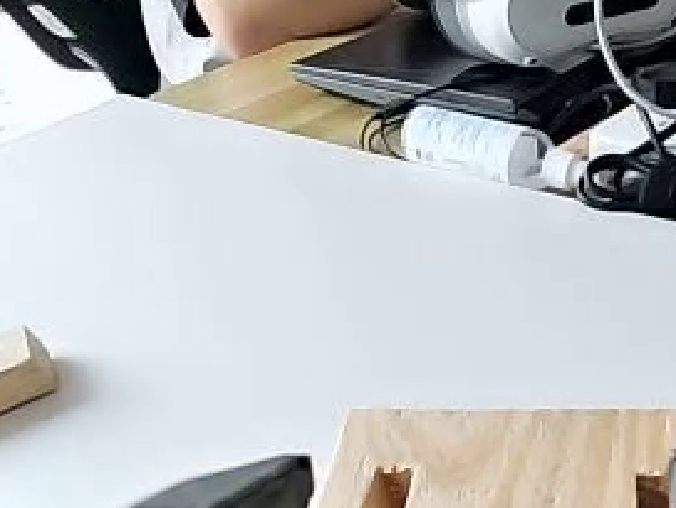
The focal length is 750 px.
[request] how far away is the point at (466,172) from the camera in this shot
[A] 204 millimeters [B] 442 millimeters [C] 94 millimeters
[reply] [B]
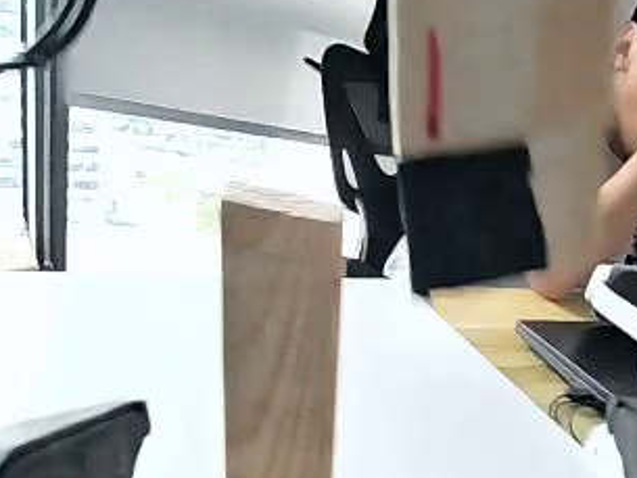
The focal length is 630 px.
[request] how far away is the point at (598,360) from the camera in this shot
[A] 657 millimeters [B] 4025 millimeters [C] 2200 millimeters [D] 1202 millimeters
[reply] [A]
